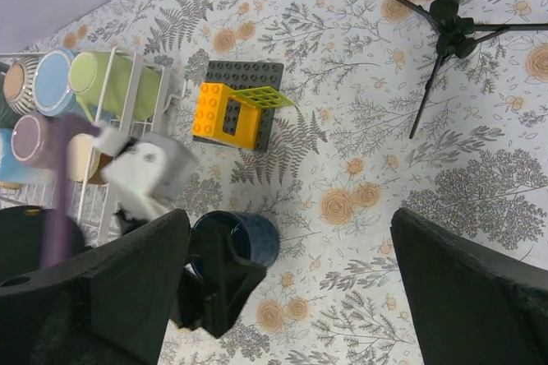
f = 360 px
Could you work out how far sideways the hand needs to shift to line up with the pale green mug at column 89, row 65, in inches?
10.2 inches left
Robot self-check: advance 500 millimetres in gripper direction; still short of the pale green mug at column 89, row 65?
No
